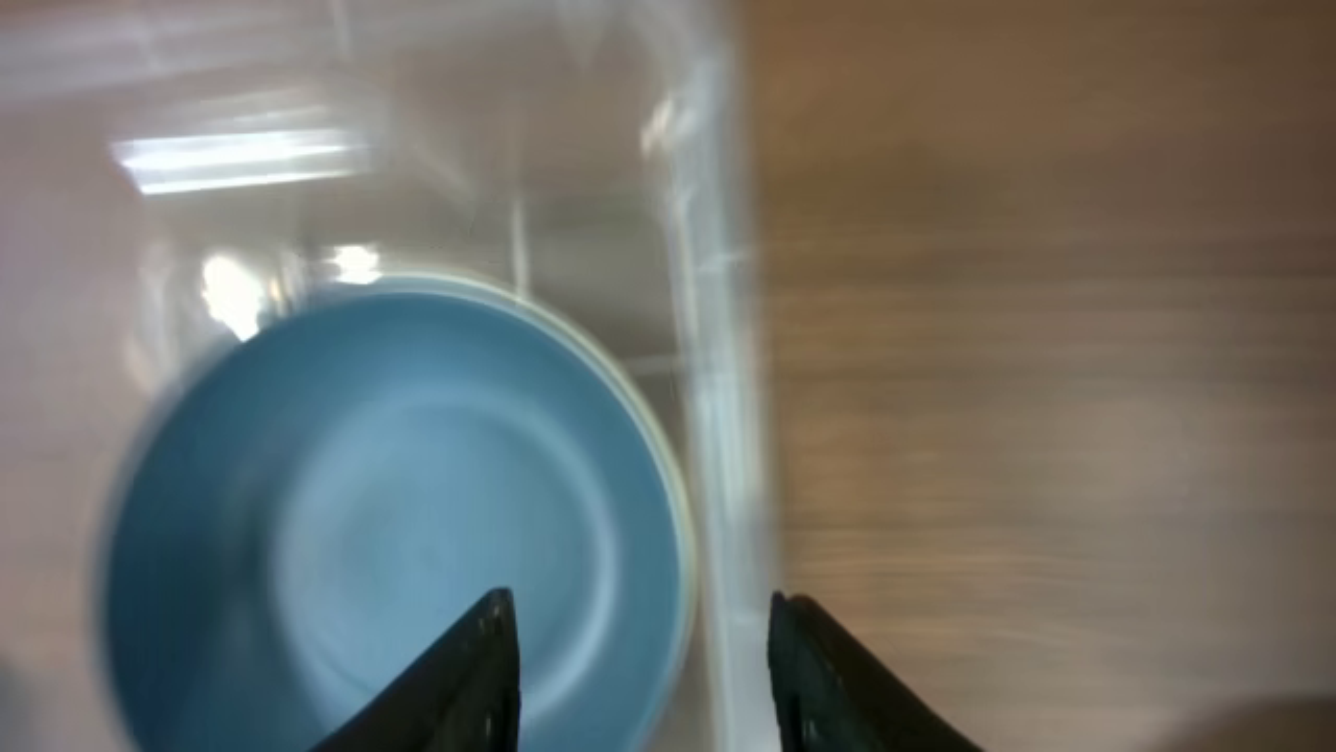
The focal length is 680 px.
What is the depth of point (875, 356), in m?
0.269
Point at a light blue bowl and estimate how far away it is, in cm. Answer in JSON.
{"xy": [410, 458], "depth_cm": 26.5}
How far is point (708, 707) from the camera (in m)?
0.276
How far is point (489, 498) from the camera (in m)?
0.263
